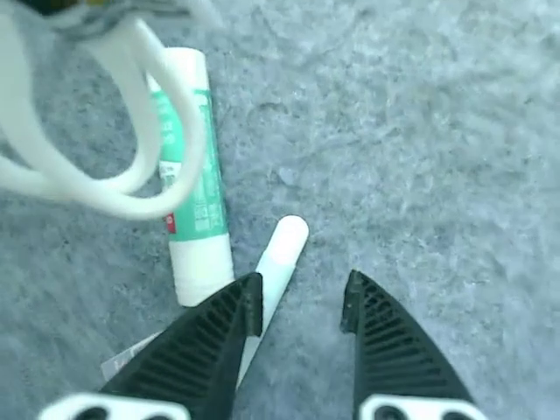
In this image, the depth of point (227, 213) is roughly 14 centimetres.
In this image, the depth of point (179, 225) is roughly 13 centimetres.
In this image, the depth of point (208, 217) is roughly 13 centimetres.
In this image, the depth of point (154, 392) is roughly 8 centimetres.
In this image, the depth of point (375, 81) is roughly 13 centimetres.
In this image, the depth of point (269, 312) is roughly 14 centimetres.
